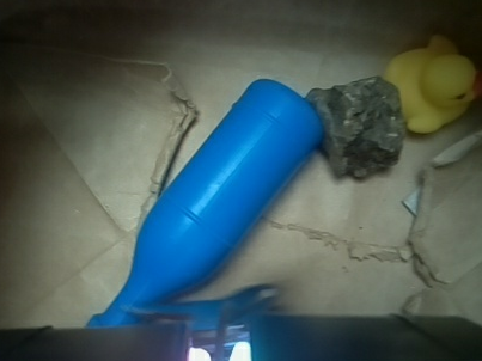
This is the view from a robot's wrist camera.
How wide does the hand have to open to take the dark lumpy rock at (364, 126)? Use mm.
28 mm

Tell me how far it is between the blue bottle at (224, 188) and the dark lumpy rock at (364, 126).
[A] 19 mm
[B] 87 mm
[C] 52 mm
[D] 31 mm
[C]

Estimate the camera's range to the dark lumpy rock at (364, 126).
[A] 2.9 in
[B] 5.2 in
[B]

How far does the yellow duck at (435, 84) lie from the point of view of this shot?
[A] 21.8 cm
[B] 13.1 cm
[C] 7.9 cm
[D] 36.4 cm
[B]

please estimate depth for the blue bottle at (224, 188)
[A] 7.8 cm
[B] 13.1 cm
[B]

